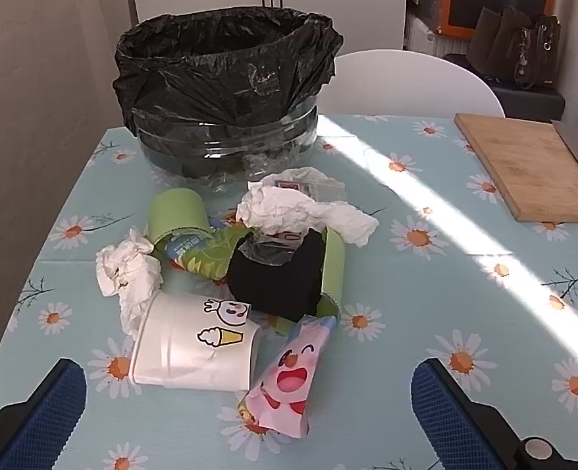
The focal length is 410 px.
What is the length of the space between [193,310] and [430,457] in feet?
0.703

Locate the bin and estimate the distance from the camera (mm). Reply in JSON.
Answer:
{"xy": [224, 84], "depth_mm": 355}

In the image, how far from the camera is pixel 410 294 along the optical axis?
0.379 meters

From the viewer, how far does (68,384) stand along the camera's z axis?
0.090 m

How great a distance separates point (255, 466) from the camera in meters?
0.264

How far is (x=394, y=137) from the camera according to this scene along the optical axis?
0.585 metres

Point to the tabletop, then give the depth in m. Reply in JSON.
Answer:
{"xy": [379, 413], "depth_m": 0.295}

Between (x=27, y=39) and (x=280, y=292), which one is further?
(x=27, y=39)

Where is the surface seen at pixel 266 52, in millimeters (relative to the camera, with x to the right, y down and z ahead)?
(-18, -170, 351)

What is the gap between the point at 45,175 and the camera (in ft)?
2.435

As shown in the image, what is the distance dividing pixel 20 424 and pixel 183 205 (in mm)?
350

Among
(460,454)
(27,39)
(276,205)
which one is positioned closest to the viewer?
(460,454)

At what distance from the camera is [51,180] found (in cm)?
76.9

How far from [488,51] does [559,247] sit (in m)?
0.847

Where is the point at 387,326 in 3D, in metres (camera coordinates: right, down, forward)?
(0.090, 0.082, 0.354)

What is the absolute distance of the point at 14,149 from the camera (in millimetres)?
629

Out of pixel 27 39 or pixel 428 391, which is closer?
pixel 428 391

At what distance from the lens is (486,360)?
0.325 metres

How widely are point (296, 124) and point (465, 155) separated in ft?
0.910

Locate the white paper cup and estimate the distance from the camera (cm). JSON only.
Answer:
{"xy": [191, 348], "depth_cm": 26.6}
